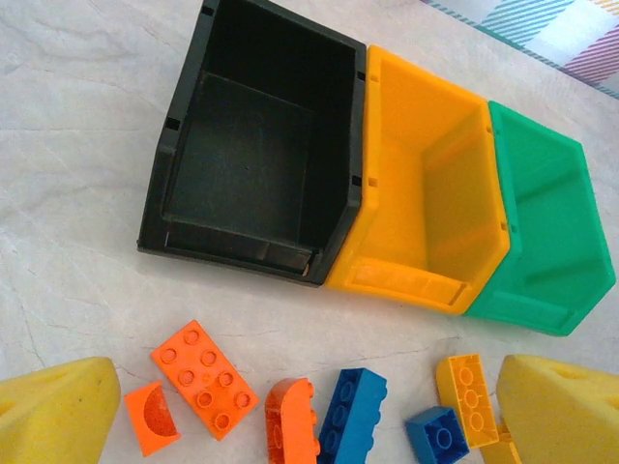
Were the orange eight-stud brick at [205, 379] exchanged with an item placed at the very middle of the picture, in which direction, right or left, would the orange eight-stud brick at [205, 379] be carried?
Right
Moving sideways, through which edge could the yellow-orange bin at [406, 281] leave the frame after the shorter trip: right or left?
Right
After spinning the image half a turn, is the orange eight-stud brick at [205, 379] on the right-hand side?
Yes
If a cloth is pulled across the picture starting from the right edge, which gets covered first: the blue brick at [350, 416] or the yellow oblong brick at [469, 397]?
The yellow oblong brick
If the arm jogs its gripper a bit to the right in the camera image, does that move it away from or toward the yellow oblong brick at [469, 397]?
Toward
